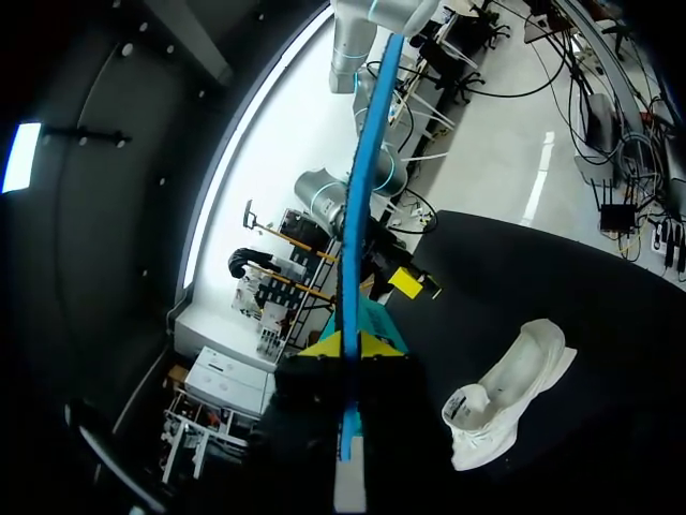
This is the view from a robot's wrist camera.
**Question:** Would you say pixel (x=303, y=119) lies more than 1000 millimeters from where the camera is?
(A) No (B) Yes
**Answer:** B

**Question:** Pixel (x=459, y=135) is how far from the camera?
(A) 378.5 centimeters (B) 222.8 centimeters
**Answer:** B

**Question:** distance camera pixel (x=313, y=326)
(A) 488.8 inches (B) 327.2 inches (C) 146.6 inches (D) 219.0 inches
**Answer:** C

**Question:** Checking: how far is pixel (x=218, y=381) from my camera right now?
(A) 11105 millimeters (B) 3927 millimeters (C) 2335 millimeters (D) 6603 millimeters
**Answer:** C

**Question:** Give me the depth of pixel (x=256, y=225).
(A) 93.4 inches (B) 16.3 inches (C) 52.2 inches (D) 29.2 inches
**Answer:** A

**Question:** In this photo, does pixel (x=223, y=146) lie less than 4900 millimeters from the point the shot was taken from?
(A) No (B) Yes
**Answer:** B

